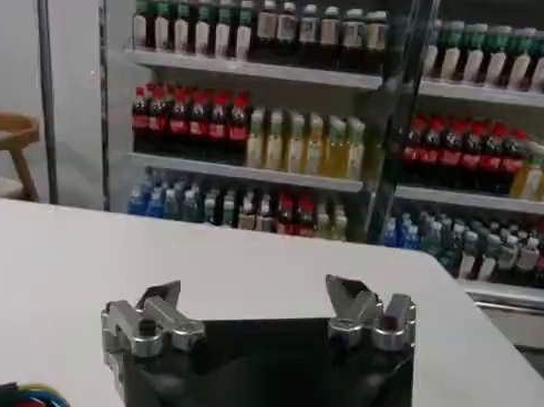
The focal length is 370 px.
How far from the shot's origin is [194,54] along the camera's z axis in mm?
1267

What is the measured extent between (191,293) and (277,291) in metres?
0.11

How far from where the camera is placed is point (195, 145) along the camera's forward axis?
4.441 feet

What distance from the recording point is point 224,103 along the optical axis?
4.301 ft

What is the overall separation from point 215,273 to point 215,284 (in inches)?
1.13

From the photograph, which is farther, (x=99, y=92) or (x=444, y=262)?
(x=99, y=92)

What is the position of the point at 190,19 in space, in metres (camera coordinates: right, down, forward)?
(-0.280, -0.624, 1.232)

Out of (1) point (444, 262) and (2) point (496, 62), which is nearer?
(2) point (496, 62)

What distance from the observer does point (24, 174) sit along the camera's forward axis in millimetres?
1476

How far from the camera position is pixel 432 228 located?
54.48 inches

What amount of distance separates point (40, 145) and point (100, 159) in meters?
0.35

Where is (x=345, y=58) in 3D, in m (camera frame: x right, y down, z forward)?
(0.243, -0.490, 1.261)

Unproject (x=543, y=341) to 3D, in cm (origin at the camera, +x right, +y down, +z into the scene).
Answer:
(99.2, 50.6, 139.3)

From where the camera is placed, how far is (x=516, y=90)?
1.28 meters

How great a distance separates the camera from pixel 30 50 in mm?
1779

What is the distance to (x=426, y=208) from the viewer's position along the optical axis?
1.53 meters

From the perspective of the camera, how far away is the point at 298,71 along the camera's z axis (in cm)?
121.6

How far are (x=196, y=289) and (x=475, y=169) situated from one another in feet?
4.03

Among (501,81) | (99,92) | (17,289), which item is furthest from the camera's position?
(99,92)

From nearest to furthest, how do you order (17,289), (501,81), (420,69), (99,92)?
(17,289) → (420,69) → (501,81) → (99,92)

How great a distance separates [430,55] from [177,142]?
0.91m

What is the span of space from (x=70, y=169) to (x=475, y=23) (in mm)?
1995

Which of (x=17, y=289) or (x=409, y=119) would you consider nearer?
(x=17, y=289)
